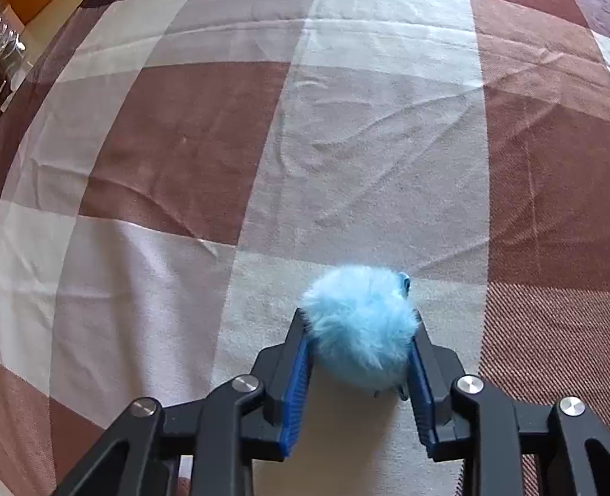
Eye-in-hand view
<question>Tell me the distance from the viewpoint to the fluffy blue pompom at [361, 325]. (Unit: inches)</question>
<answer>about 4.0 in</answer>
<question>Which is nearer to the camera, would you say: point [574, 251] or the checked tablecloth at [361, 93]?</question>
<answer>point [574, 251]</answer>
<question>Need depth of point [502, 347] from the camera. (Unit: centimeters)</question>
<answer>about 11.2 cm</answer>
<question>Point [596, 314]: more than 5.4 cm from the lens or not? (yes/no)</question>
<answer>yes</answer>
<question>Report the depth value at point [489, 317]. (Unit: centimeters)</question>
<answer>about 11.6 cm</answer>
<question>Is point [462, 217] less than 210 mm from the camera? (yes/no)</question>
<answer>yes</answer>
